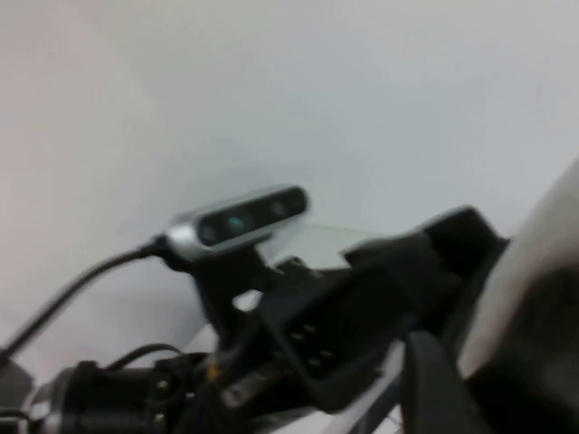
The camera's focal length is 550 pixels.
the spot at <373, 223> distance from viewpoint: 97 centimeters
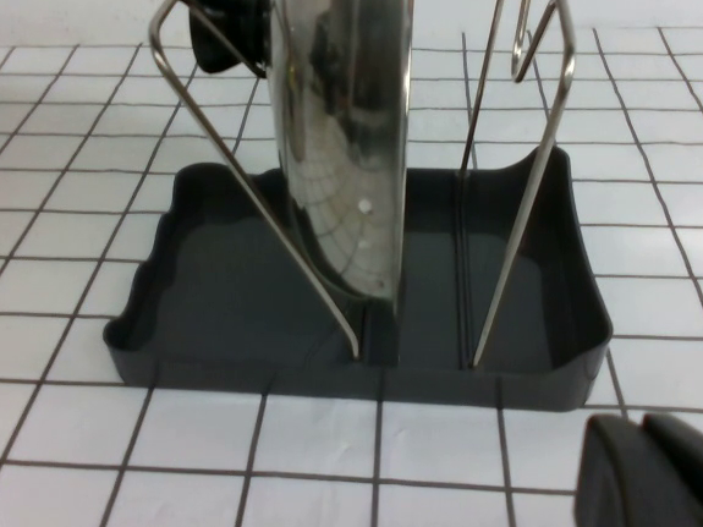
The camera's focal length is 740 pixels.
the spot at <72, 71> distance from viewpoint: 53 centimeters
